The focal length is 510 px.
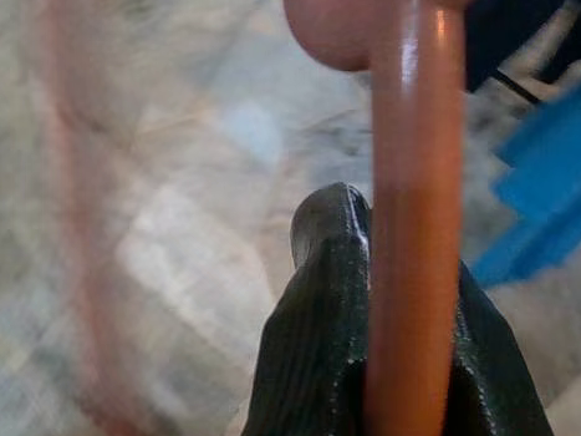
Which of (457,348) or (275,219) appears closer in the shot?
(457,348)

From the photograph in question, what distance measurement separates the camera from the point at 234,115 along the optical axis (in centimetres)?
88.9

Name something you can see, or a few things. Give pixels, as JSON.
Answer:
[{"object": "pink hanger", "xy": [414, 223]}]

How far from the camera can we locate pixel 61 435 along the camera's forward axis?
2.160 feet

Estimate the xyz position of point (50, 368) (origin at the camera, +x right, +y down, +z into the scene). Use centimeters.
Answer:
(-31.1, 19.5, 68.6)

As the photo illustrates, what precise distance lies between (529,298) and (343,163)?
0.404m

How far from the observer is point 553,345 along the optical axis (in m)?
0.831

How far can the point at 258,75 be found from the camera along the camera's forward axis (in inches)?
36.78

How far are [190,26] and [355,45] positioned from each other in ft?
3.168

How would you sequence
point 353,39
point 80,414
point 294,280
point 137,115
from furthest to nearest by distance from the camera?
point 137,115 > point 80,414 > point 294,280 > point 353,39

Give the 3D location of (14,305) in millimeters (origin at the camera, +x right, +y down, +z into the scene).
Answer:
(-371, 118, 711)

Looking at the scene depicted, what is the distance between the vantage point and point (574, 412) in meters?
0.794

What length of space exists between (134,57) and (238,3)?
0.244m

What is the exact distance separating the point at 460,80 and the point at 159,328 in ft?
2.380

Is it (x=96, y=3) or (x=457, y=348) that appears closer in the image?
(x=457, y=348)

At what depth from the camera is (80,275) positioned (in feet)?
2.443

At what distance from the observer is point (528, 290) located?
86.5 cm

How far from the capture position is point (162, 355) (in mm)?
720
